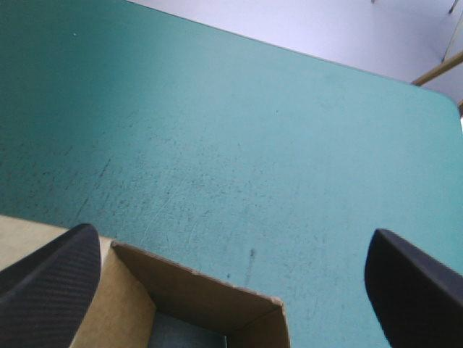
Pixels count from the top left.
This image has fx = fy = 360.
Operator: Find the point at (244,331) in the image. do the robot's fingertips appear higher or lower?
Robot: In the image, the robot's fingertips appear higher than the point at (244,331).
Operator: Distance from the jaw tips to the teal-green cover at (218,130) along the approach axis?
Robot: About 14 inches along the axis.
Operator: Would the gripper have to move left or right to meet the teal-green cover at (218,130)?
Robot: Easy: left.
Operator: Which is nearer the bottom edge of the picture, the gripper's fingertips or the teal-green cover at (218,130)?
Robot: The gripper's fingertips are closer to the bottom edge than the teal-green cover at (218,130).
